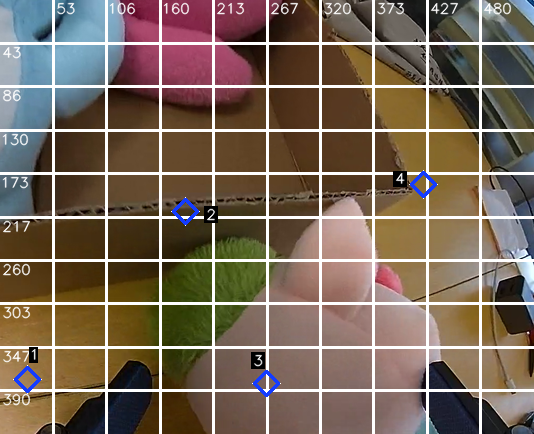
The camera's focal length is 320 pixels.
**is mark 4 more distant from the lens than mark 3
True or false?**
True.

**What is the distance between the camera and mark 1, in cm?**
Mark 1 sits about 9.9 centimeters away.

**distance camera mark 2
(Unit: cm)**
I'd estimate 8.9 centimeters.

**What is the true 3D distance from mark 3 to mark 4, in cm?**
It comes to 31.4 centimeters.

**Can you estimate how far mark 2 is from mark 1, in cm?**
Roughly 10.8 centimeters.

